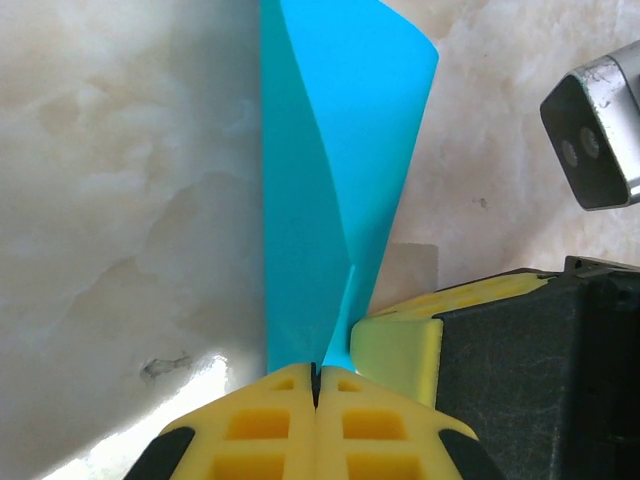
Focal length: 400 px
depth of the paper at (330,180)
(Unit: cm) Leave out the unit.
12.1
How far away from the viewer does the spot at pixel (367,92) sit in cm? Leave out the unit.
13.3
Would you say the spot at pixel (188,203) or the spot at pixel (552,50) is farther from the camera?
spot at pixel (552,50)
